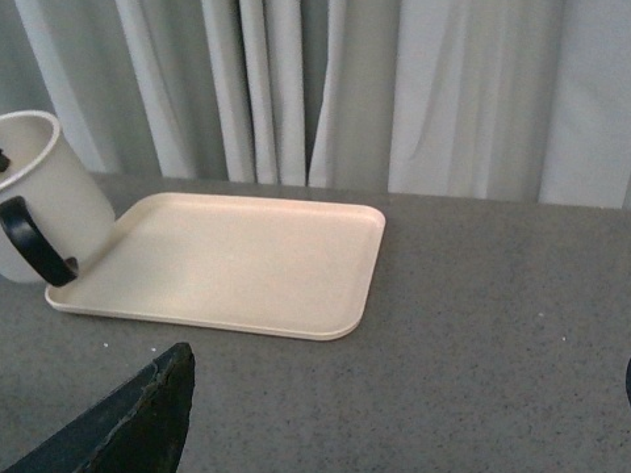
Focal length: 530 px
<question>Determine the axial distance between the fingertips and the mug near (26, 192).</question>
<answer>27.6 cm</answer>
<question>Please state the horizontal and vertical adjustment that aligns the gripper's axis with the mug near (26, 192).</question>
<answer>Left: 26.3 cm / down: 9.0 cm</answer>
